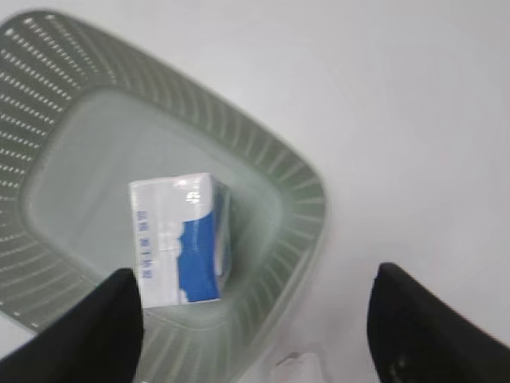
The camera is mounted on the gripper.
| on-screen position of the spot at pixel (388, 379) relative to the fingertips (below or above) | below |
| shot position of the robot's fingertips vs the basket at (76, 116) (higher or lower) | lower |
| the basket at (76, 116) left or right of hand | left |
